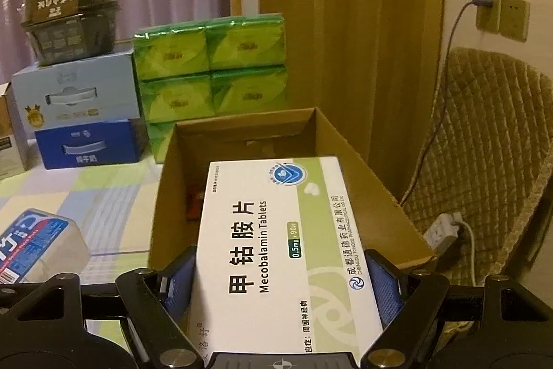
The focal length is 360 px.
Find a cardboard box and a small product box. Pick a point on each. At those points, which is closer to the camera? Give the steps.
Cardboard box: at (291, 134), depth ≈ 52.6 cm
Small product box: at (281, 282), depth ≈ 12.1 cm
Depths: 12.1 < 52.6
Closer to the camera: small product box
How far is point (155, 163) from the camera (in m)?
0.65
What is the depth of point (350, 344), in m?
0.10
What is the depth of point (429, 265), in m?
0.24
